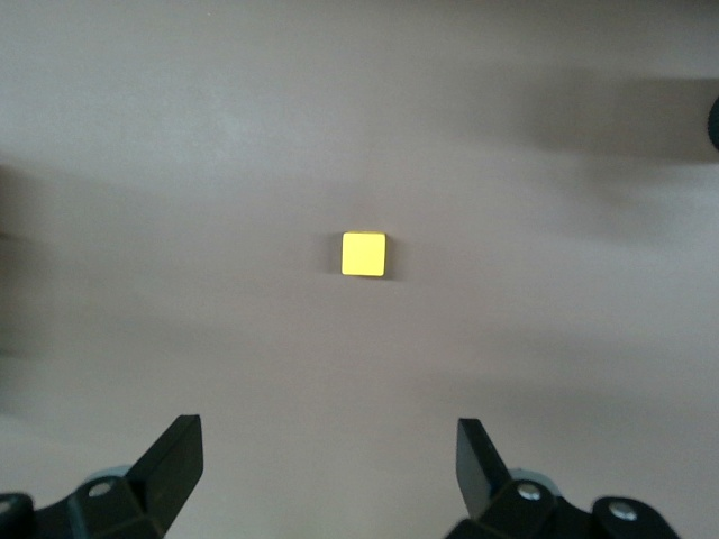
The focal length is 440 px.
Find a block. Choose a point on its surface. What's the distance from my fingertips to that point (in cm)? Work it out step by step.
Where the fingertips would meet: pixel (333, 429), depth ≈ 16.4 cm
Block: pixel (363, 247), depth ≈ 50.7 cm
Forward = object depth − fingertip depth = 50.7 − 16.4 = 34.3 cm
Right of the fingertips ≈ 1.2 cm
Down from the fingertips ≈ -8.7 cm
Distance = √(forward² + right² + down²) = √(34.3² + 1.2² + (-8.7)²) = 35.4 cm
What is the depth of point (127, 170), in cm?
56.9
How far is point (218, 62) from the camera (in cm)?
54.1
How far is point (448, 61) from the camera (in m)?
0.519
